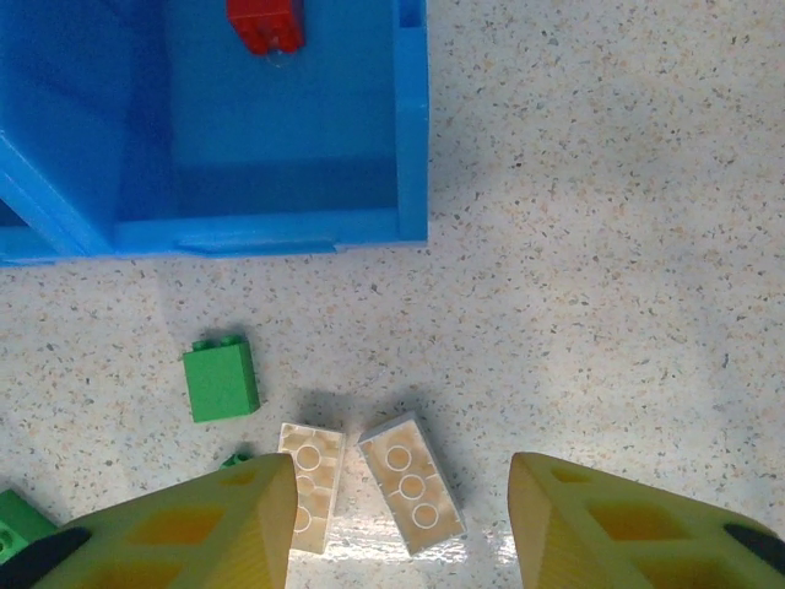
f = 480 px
Prompt: To blur out the red lego seen at 268,25 for privacy, which half of the image should I blur, left or right?
Response: Left.

Prompt: Were the photo reflected across its horizontal midline, where would the green lego seen at 218,371 end up, left or right?
Response: Left.

Prompt: If you crop this photo from the top edge downward, is the red lego seen at 268,25 the last of the two to be cut away, compared with the green lego seen at 218,371?
Response: No.

Prompt: Moving your eyes upward from the bottom of the picture, which do you hit first: the green lego seen at 218,371 or the red lego seen at 268,25?
Response: The green lego.

Prompt: From the camera's view, if the gripper moved a little leftward, would the space between it and the red lego seen at 268,25 get larger or smaller?
Response: Smaller.

